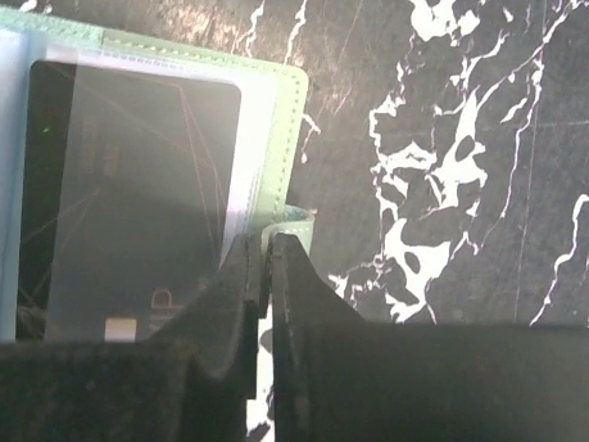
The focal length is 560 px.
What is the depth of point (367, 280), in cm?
19.0
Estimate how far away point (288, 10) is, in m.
0.163
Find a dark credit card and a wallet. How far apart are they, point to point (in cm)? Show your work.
Dark credit card: pixel (130, 132), depth ≈ 14.7 cm
Wallet: pixel (9, 167), depth ≈ 14.1 cm
Difference across the image ≈ 3.1 cm
Depth difference = 14.7 - 14.1 = 0.6 cm
Straight-line distance = √(difference across the image² + depth difference²) = √(3.1² + 0.6²) = 3.2 cm
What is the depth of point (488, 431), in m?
0.030
